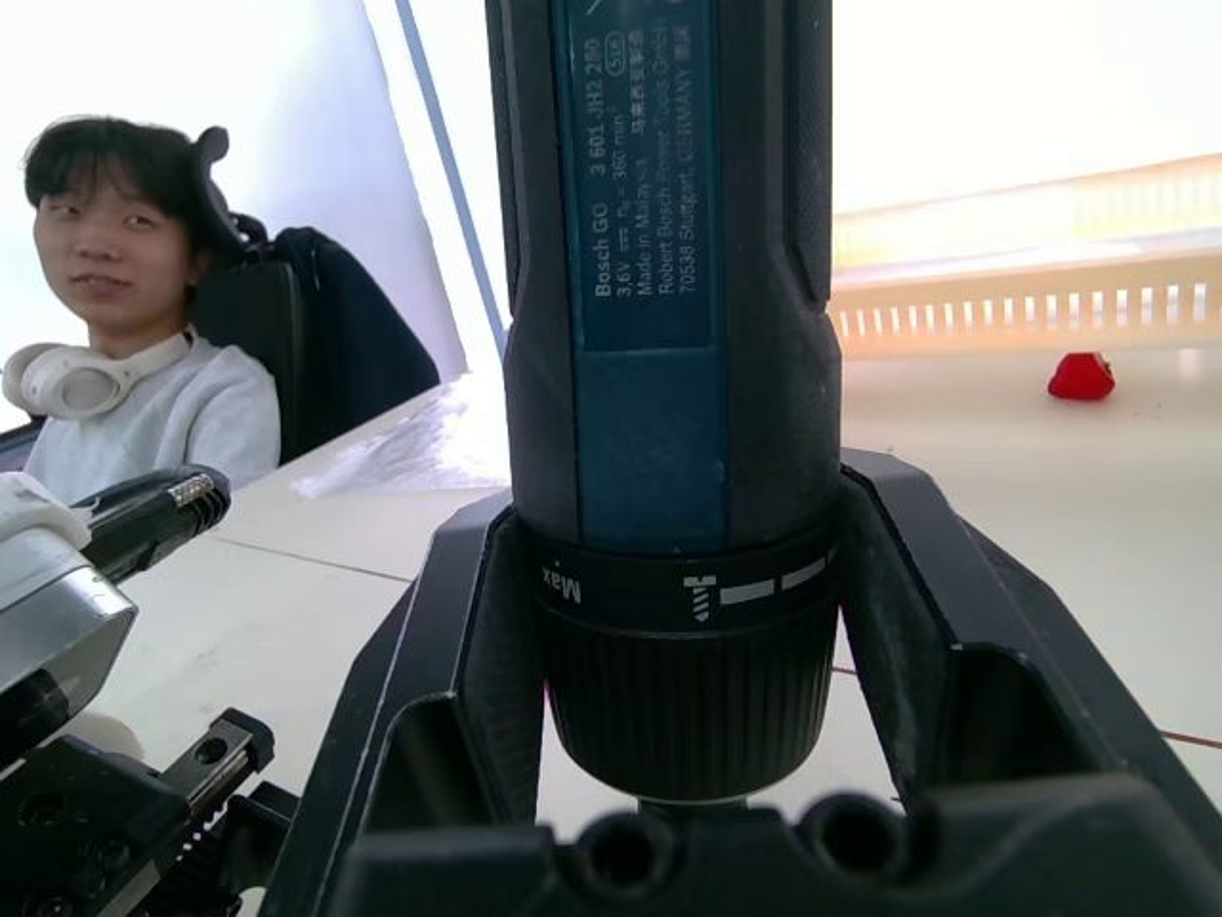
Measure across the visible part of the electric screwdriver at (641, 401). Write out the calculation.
True size ≈ 3.4 cm
Edges: (509, 405), (839, 396)
Apparent size = √((839 − 509)² + (405 − 396)²) = 330 px
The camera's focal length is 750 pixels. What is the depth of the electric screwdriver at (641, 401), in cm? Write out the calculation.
Distance from the camera = focal length × true size / apparent size = 750 × 3.4 / 330 = 7.7 cm
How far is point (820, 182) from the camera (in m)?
0.072
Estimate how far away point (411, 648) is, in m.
0.066
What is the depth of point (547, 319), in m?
0.073
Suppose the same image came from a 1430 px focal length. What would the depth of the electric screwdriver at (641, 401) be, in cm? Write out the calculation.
Distance from the camera = focal length × true size / apparent size = 1430 × 3.4 / 330 = 14.7 cm
